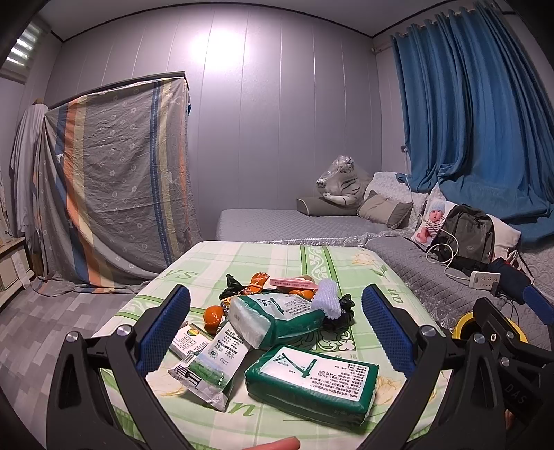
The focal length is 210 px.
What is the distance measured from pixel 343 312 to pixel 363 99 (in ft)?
8.735

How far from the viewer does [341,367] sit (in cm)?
21.7

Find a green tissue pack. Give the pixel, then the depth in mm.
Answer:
(312, 381), 198 mm

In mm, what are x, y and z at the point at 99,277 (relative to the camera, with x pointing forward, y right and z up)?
(1281, -1489, -439)

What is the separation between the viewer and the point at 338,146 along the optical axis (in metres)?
2.233

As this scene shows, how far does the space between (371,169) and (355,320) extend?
244.1 centimetres

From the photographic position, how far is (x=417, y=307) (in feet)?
1.337

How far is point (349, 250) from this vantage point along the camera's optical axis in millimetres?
760

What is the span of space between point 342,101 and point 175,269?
244.1cm

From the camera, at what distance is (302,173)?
220.2cm

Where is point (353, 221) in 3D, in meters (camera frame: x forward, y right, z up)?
(1.824, 0.681, 0.028)

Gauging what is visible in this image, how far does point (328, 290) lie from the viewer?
0.402m

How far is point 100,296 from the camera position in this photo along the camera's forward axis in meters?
1.159

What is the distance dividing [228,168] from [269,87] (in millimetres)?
968

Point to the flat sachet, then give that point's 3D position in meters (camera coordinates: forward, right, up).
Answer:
(208, 367), at (0.221, -0.090, -0.186)

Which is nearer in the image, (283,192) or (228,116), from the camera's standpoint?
(228,116)

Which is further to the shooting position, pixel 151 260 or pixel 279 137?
pixel 279 137

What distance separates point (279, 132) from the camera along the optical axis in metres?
2.026
